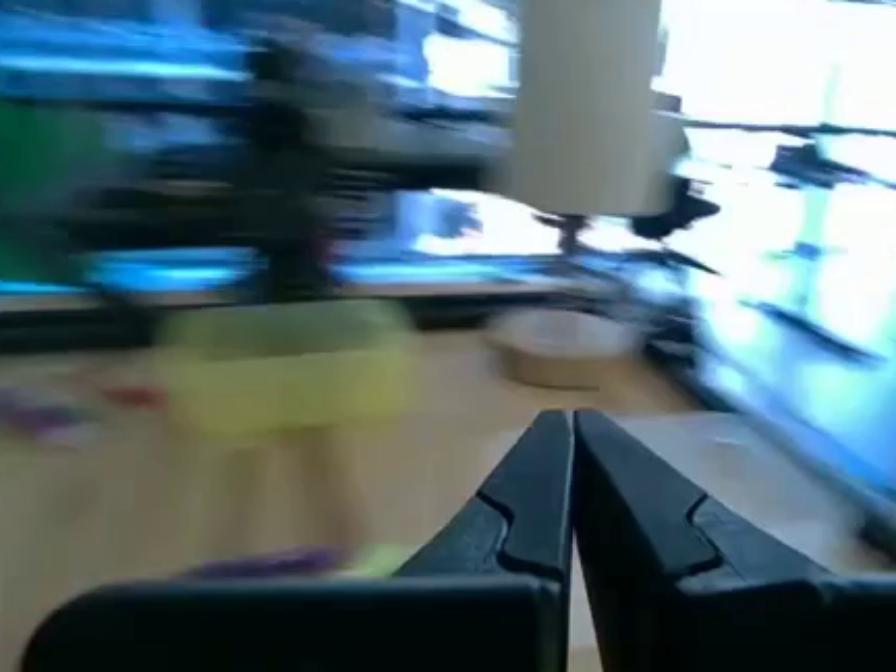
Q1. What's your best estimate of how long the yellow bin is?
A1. 0.192 metres

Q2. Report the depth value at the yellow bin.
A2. 0.521 metres

